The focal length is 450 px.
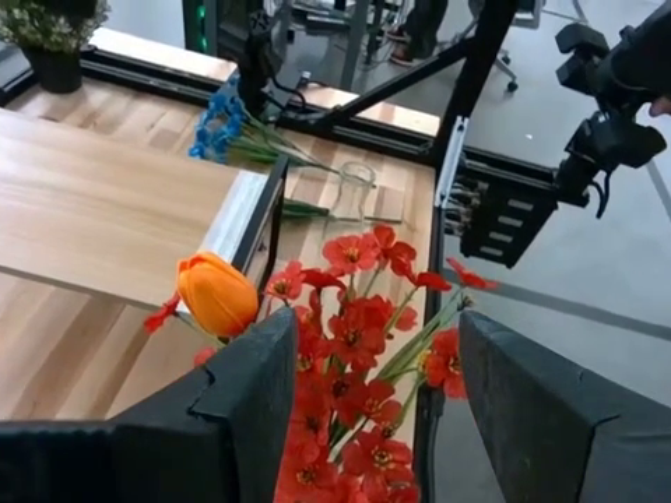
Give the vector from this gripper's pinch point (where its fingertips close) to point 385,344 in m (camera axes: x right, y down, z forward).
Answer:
(0.017, 0.033, 0.150)

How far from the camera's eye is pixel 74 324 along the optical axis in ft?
1.676

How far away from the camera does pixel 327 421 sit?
0.767 ft

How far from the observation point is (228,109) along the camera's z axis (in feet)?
2.569

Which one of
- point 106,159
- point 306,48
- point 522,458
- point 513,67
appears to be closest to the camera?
point 522,458

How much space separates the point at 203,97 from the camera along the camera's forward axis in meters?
0.830

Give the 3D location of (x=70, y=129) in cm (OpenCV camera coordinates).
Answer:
(-29.6, -13.7, 50.9)

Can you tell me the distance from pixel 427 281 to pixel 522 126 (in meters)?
2.619

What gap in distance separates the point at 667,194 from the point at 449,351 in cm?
278.3

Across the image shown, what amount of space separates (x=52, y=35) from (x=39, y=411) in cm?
54.5

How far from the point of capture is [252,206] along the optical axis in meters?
0.477

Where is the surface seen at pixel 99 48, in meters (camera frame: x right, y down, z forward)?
(-0.453, -0.391, 0.874)

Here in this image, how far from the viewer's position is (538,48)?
132.45 inches

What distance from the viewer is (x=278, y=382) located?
84 millimetres

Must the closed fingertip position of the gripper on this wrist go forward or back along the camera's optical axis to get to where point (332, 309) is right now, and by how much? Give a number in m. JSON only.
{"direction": "forward", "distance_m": 0.158}

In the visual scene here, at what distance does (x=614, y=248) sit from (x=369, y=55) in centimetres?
158.2

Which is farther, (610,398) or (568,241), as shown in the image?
(568,241)

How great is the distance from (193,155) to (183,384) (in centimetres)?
70.6

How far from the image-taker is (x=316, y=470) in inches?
8.73

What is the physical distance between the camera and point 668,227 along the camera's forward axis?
7.191 feet

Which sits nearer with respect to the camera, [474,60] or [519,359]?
[519,359]

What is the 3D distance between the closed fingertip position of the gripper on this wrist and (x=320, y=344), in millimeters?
137

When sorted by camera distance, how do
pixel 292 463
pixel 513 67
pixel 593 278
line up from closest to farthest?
pixel 292 463
pixel 593 278
pixel 513 67

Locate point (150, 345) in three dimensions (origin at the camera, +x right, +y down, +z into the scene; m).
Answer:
(-0.208, 0.106, 0.510)

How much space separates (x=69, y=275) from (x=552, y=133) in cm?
272.8

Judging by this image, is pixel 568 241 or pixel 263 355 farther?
pixel 568 241

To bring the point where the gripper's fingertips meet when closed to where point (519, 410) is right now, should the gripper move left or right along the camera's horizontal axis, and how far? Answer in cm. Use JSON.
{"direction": "right", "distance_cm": 1.9}
